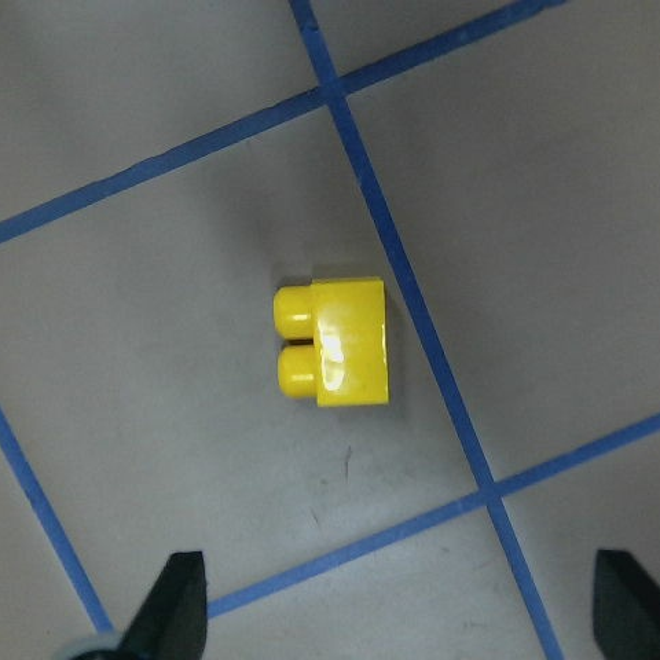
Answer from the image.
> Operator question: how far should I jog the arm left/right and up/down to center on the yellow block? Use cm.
Jog 2 centimeters to the left and 5 centimeters up.
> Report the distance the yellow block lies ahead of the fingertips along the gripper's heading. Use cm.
About 16 centimeters.
